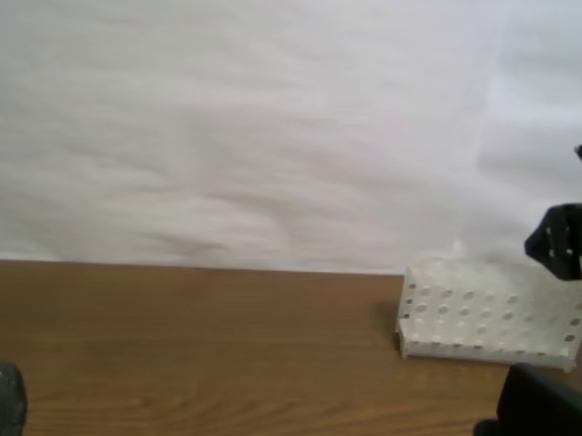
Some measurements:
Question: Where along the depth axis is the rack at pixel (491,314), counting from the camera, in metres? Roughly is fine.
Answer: Approx. 0.51 metres.

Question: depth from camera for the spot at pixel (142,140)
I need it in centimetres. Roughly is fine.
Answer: Approx. 60 centimetres.

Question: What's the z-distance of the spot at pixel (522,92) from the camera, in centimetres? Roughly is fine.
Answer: Approx. 62 centimetres.

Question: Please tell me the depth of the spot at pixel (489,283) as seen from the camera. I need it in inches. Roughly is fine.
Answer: Approx. 20 inches.

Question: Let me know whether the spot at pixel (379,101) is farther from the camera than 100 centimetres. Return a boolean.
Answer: False

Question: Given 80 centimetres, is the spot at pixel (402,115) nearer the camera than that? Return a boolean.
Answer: True

